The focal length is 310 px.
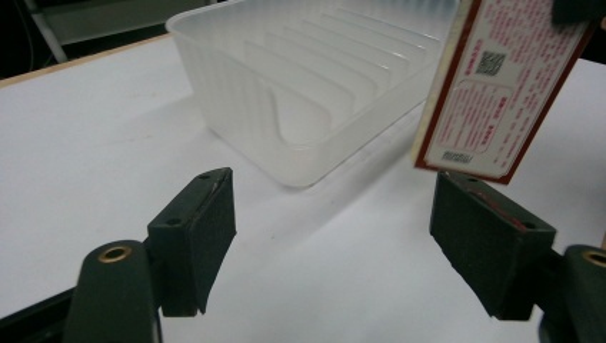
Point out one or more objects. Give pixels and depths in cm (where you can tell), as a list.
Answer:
- box (492, 86): 15.8 cm
- tray (308, 86)

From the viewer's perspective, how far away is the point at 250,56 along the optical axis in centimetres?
27.7

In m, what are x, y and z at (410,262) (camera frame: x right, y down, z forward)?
(0.069, 0.058, 0.198)

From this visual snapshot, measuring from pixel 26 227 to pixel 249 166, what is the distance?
15.6cm

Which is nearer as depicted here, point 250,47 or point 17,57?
point 250,47

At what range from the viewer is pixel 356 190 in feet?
0.782

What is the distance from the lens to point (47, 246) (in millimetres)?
199

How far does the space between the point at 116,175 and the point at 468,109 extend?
0.250 metres

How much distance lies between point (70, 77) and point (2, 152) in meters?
0.121

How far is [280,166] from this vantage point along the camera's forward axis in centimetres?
21.9

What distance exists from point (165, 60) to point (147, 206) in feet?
0.738

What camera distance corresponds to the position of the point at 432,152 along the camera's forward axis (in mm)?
180

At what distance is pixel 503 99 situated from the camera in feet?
0.523

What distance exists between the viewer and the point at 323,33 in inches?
13.03

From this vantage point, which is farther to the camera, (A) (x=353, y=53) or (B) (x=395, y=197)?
(A) (x=353, y=53)

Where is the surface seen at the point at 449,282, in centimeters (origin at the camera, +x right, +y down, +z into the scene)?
(9.0, 6.8, 18.9)

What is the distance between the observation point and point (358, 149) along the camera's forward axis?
0.271 m

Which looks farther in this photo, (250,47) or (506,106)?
(250,47)
